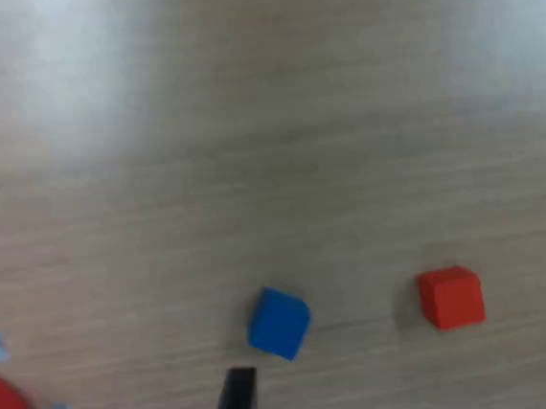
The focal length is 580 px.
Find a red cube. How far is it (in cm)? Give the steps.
Location: (450, 291)
Edge pixels: (421, 303), (481, 291)
Size in the image = √((481 - 421)² + (303 - 291)²) = 61 px
Real size ≈ 3.4 cm
Depth = focal length × real size / size in the image = 580 × 3.4 / 61 = 32.3 cm
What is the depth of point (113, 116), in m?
0.308
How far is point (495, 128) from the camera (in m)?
0.333
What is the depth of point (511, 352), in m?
0.341
